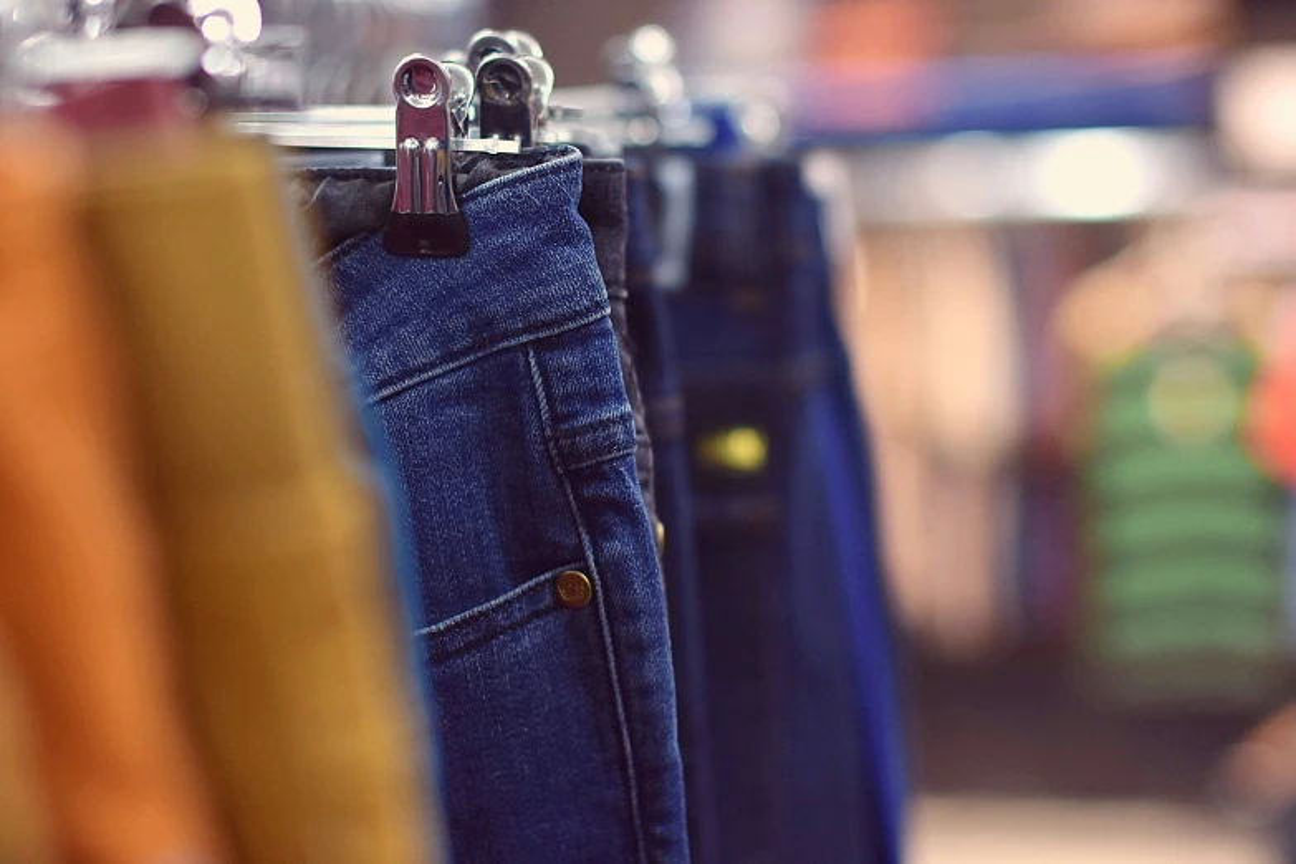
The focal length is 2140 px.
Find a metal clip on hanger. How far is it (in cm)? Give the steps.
Pixel: (426, 163)
Opposite edges: (426, 57), (426, 257)
Size in pixels = 257 - 57 = 200 px
Physical size ≈ 5.2 cm
Depth = focal length × physical size / size in pixels = 2140 × 5.2 / 200 = 55.6 cm
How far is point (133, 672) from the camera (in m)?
0.39
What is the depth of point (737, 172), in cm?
73.8
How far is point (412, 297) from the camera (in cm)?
55.0
